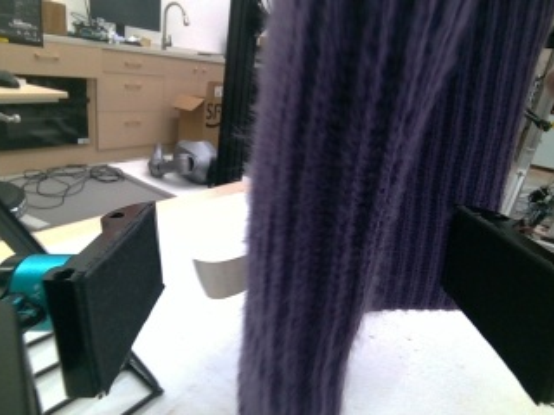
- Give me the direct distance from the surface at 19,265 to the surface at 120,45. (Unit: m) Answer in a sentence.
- The distance is about 3.03 m.
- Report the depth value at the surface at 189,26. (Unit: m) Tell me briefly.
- Close to 3.41 m.
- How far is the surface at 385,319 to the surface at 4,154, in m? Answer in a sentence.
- They're about 2.67 m apart.
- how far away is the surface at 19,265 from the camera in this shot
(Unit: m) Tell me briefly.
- Approximately 0.08 m.
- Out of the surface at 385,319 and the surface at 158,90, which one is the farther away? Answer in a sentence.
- I'd go with the surface at 158,90.
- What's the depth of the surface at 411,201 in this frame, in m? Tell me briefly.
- Looks like 0.12 m.
